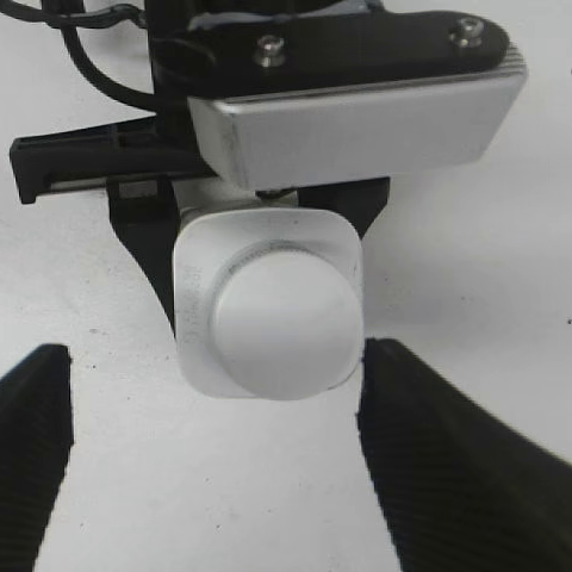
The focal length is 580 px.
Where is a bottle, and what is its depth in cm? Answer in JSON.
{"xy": [194, 298], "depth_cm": 17.5}
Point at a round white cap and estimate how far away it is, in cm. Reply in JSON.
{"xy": [285, 322], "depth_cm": 15.4}
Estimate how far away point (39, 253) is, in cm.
27.4
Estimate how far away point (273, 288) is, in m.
0.153
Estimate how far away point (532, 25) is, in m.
0.268
